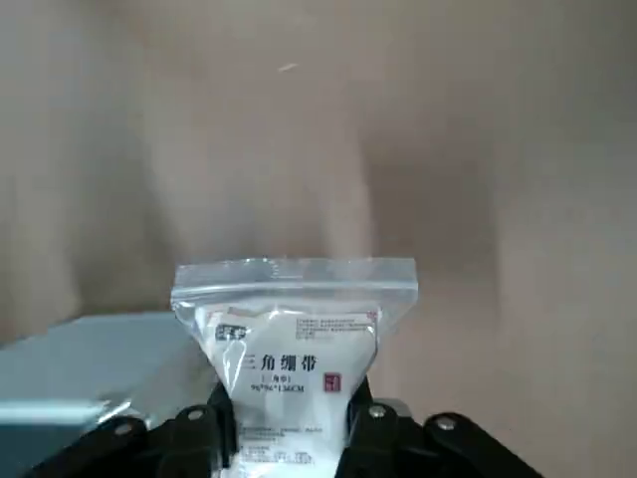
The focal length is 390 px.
Of point <210, 120> and point <225, 355>, which lies nearer to the camera? Answer: point <225, 355>
How much distance separates the camera from point <192, 351>? Roughly is fine. Spell it out. Answer: twenty-one centimetres
Give me the range from the camera to point <281, 438>. Roughly is fine. Spell it out. Answer: twelve centimetres
Estimate the distance between the camera and point <342, 119>. Roughly is fine. Spell it out. Answer: twenty-two centimetres
Depth to point <209, 383>, please. Roughly is fine. Spell it out. Answer: nineteen centimetres
How far do you reckon point <281, 438> is from point <618, 251>? Roughly is fine. Spell it out. Answer: twenty centimetres
Not the pixel distance, the real one: how far is point <209, 383> from point <210, 120>? Roughly is fine. Spell it out. Answer: fifteen centimetres
